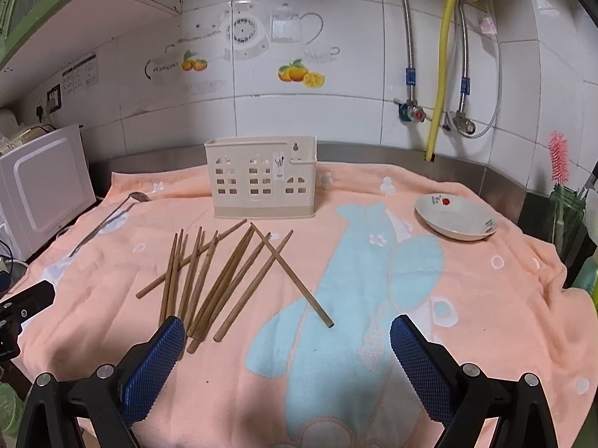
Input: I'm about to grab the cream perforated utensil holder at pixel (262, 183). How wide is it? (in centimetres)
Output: 19.3
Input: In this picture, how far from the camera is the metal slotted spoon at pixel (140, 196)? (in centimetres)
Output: 53.0
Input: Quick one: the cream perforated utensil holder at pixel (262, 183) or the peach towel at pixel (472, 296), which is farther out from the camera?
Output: cream perforated utensil holder
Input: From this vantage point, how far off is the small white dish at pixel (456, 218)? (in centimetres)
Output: 45.1
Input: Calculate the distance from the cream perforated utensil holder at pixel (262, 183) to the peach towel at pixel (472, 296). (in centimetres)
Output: 38.1
